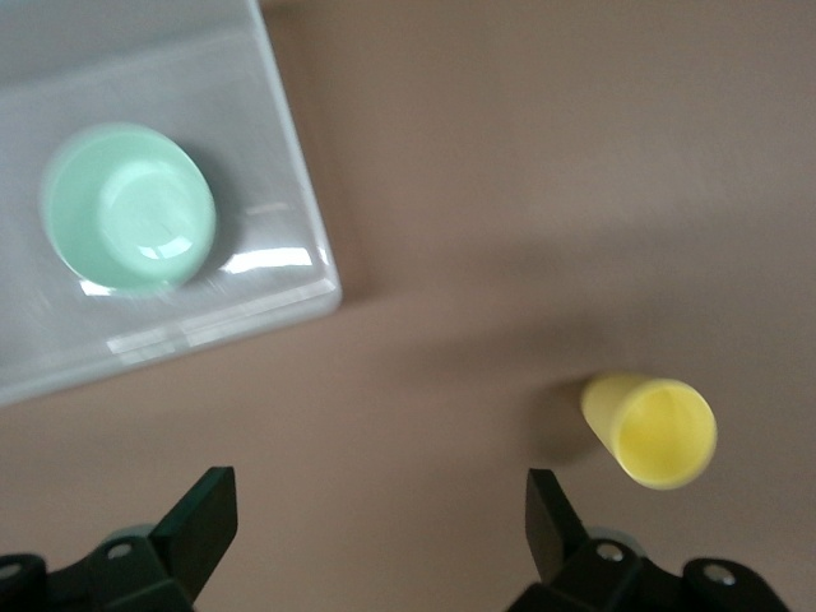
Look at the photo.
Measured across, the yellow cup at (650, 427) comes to 75 millimetres.
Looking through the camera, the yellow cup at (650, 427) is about 408 millimetres away.
